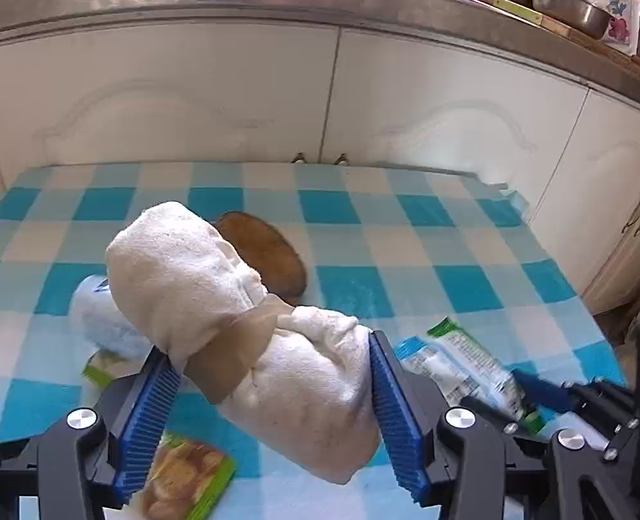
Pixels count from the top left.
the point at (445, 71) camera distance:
40.7 cm
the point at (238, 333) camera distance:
10.0 cm
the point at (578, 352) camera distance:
30.3 cm
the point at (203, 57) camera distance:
34.1 cm
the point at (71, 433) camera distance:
6.4 cm
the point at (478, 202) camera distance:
45.6 cm
